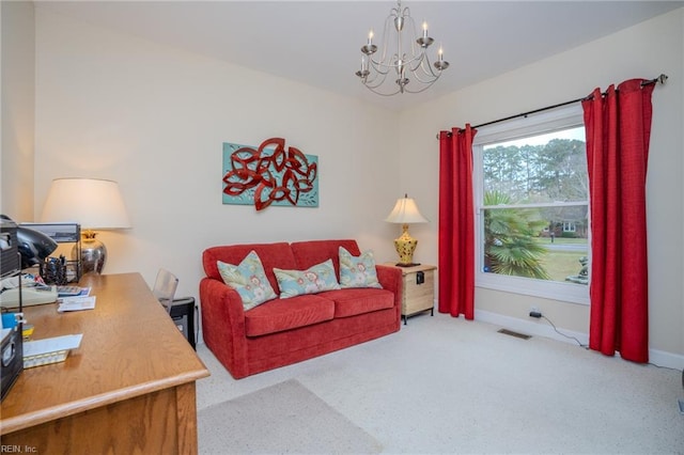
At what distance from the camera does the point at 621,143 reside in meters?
2.54

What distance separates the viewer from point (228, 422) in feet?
5.84

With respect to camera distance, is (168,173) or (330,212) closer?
(168,173)

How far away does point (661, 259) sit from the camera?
2488mm

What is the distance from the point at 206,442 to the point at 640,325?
9.86 ft

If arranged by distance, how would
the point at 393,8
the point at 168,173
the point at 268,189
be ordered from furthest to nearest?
the point at 268,189 > the point at 168,173 > the point at 393,8

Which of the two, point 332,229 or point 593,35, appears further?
point 332,229

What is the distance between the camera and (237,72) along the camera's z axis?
3.17 metres

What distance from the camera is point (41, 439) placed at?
69cm

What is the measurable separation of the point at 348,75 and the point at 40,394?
3389 millimetres

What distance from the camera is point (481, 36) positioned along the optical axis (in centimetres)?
272

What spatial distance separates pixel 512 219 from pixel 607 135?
1.11m

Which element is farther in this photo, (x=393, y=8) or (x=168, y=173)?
(x=168, y=173)

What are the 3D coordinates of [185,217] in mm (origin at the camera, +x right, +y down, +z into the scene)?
(-1372, -89, 2900)

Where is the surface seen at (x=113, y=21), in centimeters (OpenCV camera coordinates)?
(-171, -154, 248)

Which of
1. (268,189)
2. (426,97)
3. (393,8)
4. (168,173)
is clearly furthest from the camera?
(426,97)

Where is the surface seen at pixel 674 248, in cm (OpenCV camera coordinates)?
(245, 15, 243)

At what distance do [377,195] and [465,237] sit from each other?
48.2 inches

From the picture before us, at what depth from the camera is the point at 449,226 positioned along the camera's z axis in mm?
3779

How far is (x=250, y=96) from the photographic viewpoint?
3.25 meters

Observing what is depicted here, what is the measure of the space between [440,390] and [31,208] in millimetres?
2987

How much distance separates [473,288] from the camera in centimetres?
357

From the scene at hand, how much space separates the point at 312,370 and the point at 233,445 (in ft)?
2.90
